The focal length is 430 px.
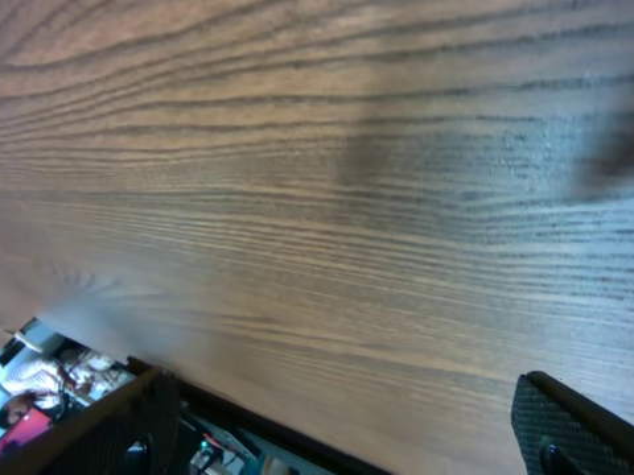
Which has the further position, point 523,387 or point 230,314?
point 230,314

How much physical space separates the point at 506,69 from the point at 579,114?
1.8 centimetres

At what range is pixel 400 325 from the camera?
17.9 centimetres

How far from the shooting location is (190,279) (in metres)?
0.270

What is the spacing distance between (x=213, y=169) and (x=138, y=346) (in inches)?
16.67

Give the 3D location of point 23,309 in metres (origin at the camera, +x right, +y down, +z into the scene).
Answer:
(-0.573, 0.141, 0.870)

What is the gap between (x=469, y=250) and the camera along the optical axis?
0.420 ft

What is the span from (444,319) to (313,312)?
73 mm

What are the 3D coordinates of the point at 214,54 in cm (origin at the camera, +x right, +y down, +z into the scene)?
(-3.0, -5.4, 12.8)

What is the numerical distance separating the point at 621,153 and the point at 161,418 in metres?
0.110

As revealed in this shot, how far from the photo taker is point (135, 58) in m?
0.149

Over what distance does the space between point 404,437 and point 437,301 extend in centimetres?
16.0

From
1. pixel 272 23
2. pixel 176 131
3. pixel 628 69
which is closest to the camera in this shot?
pixel 628 69

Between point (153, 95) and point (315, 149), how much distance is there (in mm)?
68

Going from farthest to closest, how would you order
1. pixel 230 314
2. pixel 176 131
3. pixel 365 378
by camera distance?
pixel 230 314, pixel 365 378, pixel 176 131

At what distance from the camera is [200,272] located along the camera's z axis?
0.254m

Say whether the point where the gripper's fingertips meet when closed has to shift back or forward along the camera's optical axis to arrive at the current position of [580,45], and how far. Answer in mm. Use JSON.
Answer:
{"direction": "back", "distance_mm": 18}

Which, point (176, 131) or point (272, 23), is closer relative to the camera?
point (272, 23)

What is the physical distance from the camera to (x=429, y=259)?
0.141 m

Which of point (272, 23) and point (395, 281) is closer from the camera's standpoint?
point (272, 23)

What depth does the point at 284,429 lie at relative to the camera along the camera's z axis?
439 mm

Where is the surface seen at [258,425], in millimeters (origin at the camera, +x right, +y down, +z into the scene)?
(-63, 203, 466)

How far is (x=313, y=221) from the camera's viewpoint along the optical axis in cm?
16.0

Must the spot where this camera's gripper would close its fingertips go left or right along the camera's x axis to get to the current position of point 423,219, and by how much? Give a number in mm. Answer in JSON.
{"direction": "right", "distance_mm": 27}

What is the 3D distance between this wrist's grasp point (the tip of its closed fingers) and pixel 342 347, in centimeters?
13.4

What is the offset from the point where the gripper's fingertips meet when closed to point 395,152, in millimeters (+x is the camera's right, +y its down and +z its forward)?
(16, -58, 22)

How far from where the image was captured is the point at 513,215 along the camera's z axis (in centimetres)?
11.1
